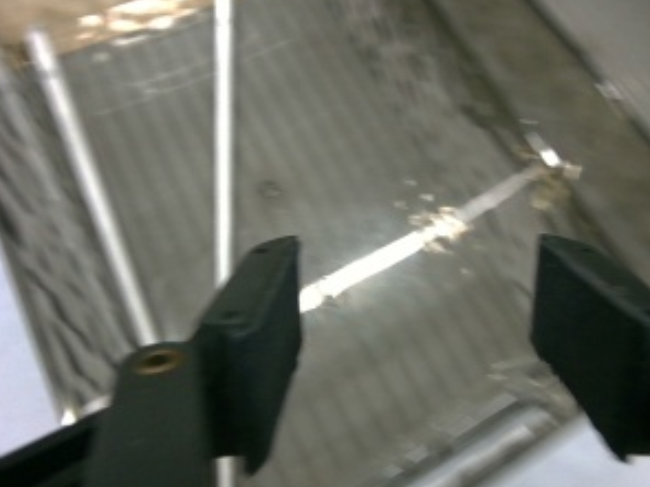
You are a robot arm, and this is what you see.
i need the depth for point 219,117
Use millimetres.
about 232 millimetres
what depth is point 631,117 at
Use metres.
about 0.151 metres
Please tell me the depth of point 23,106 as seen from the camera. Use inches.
about 8.8 inches
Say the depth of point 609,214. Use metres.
about 0.179 metres
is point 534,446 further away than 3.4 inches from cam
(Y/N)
Y
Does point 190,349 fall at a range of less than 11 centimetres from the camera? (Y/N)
Y
